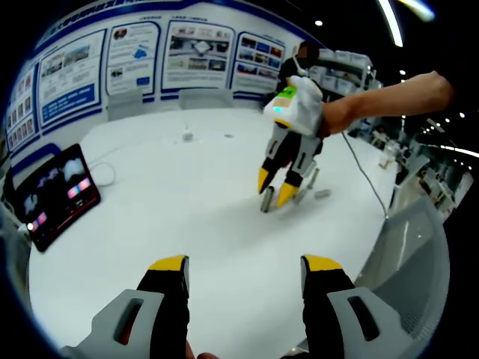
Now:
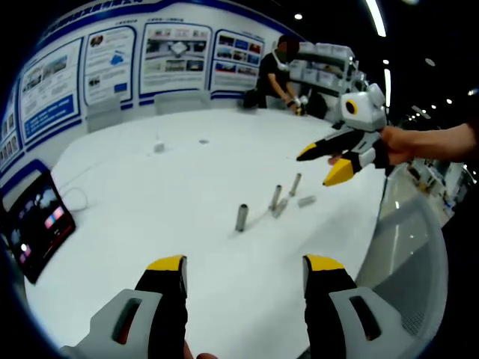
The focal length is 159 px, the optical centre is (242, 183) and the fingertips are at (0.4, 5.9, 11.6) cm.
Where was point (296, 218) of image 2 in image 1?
[312, 208]
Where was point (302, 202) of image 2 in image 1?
[318, 194]
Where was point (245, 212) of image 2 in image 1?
[271, 194]
